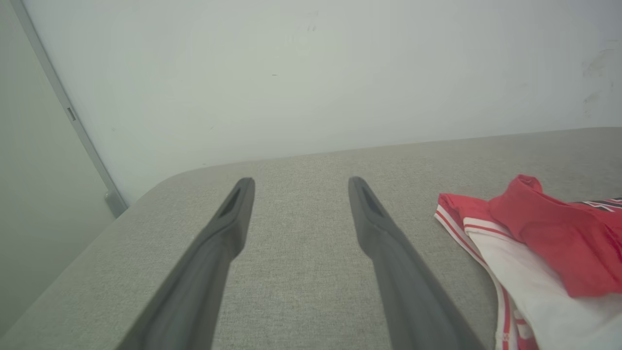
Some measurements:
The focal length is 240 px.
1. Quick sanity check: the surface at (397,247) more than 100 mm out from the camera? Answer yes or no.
no
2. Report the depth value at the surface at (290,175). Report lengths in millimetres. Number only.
440
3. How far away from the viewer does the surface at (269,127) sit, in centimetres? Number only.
68.7
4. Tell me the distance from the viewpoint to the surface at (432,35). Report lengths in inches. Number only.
22.5
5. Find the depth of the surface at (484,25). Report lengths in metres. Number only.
0.556
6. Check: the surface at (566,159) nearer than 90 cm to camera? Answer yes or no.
yes
